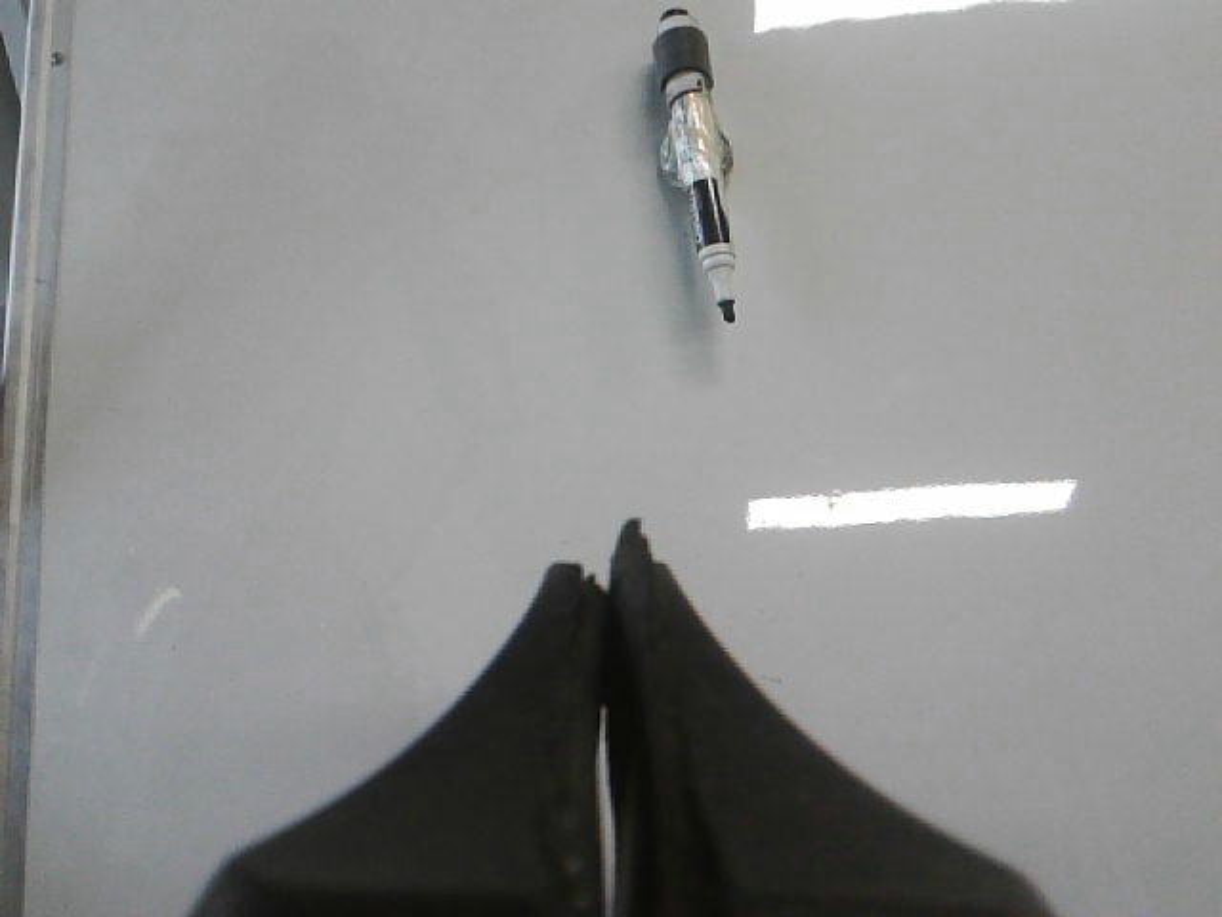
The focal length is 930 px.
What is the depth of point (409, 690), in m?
0.37
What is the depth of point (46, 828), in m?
0.37
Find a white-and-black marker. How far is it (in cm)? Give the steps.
Pixel: (697, 157)
Edges: (663, 167), (732, 163)
Apparent span = √((732 − 663)² + (167 − 163)²) = 69 px
True span ≈ 2.8 cm
Depth = focal length × true span / apparent span = 930 × 2.8 / 69 = 37.7 cm
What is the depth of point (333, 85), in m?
0.42
